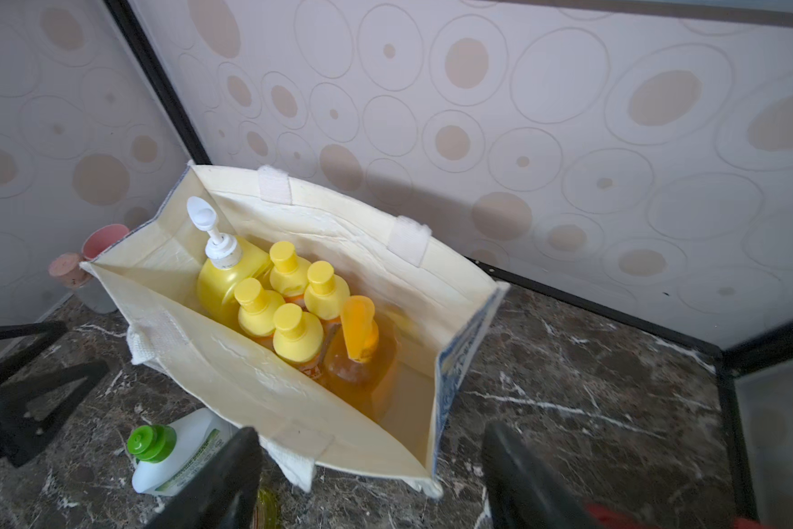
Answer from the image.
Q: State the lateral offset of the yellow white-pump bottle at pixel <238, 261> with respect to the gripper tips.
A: It comes to 15.6 centimeters left.
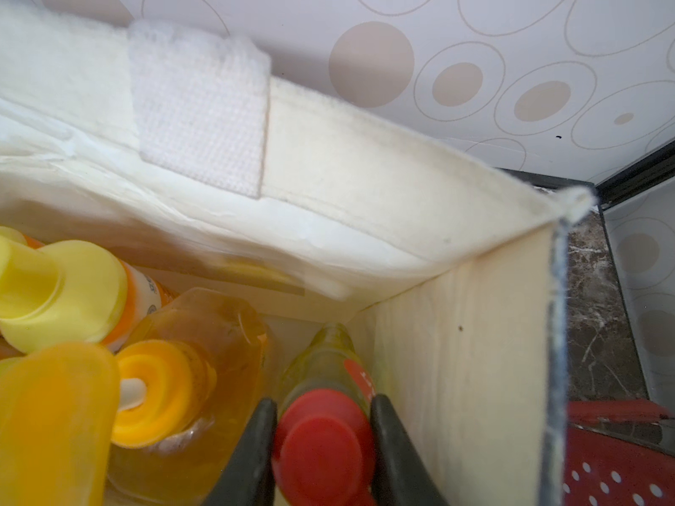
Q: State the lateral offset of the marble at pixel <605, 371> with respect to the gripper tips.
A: It comes to 34.4 centimeters right.
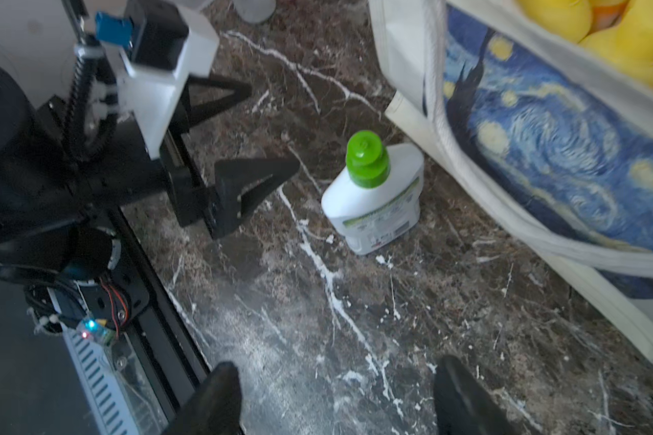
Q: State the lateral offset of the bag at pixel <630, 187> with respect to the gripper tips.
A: It comes to 17.8 centimeters right.
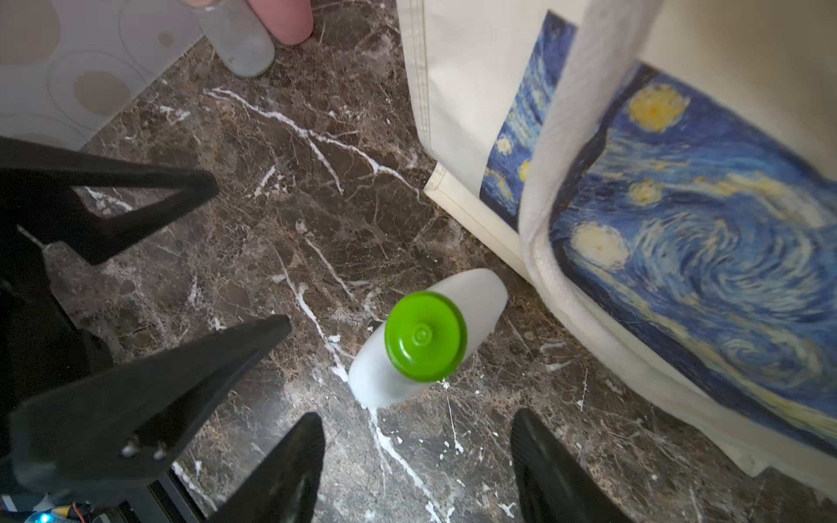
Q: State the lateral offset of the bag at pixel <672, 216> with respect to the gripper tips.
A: It comes to 11.1 centimeters right.
